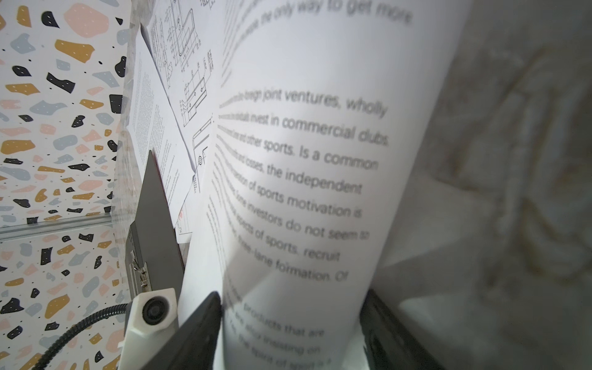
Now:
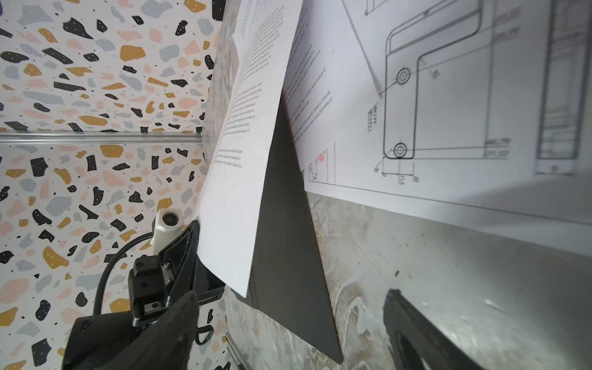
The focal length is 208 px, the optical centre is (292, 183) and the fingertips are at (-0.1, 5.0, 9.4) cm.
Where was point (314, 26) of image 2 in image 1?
[166, 128]
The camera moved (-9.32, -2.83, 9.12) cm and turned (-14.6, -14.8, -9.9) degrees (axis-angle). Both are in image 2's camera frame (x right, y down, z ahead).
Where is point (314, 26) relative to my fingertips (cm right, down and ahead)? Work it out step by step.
Match in image 1: (166, 128)
Lens distortion: small
With the camera's turn undone = (166, 128) rotated by (14.6, 14.8, 9.9) degrees = (236, 59)
Disparity in x = 236 - 314 = -78 px
Pixels from centre = 236 - 292 = -56 px
Depth = (focal length * move right - pixels from centre * move ahead) / disparity = (208 * (-9.32) - (-56) * 9.12) / (-78) = (-1938.56 - (-510.72)) / (-78) = -1427.84 / (-78) = 18.3 cm
Right of the camera ≈ 2.0 cm
Down from the camera ≈ -13.0 cm
From the fingertips = (right, down, depth) - fingertips = (2.0, -13.0, 18.3) - (-0.1, 5.0, 9.4) = (2.1, -18.0, 8.9) cm
Between the fingers? no
